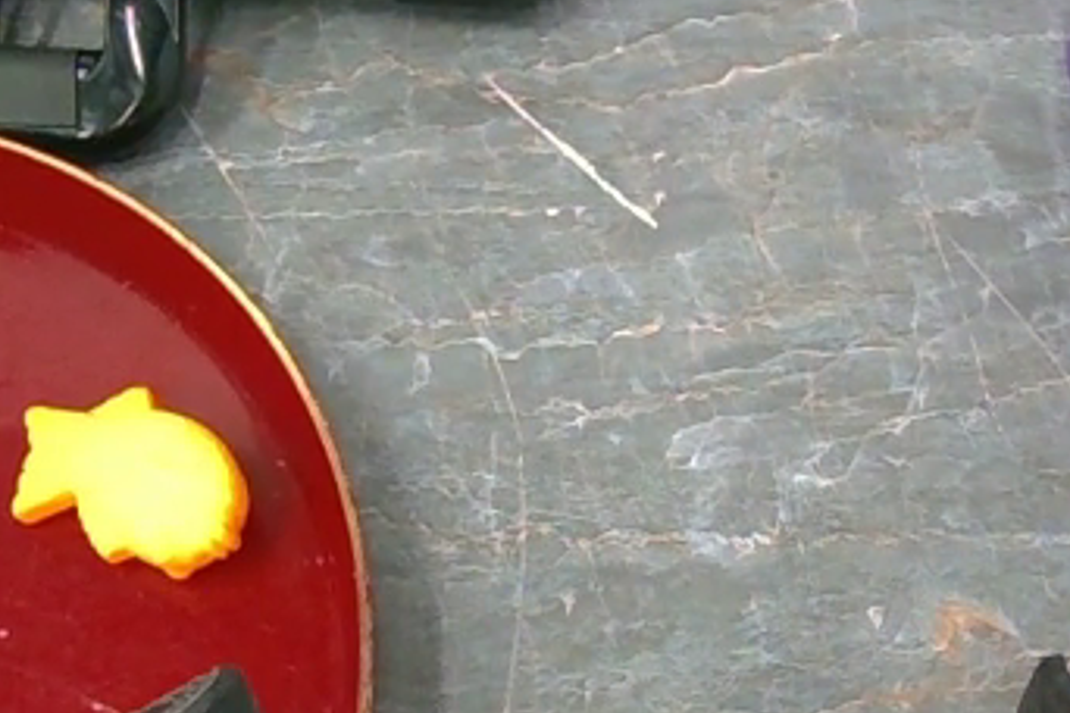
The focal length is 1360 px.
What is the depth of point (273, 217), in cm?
35.7
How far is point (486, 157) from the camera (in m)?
0.37
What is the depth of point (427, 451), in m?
0.33
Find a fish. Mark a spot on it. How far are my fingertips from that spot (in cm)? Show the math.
Where the fingertips would meet: pixel (638, 701), depth ≈ 15.0 cm
Fish: pixel (129, 464), depth ≈ 30.1 cm
Ahead = object depth - fingertip depth = 30.1 - 15.0 = 15.1 cm
Right of the fingertips ≈ -11.5 cm
Down from the fingertips ≈ -3.6 cm
Straight-line distance = √(ahead² + right² + down²) = √(15.1² + (-11.5)² + (-3.6)²) = 19.3 cm
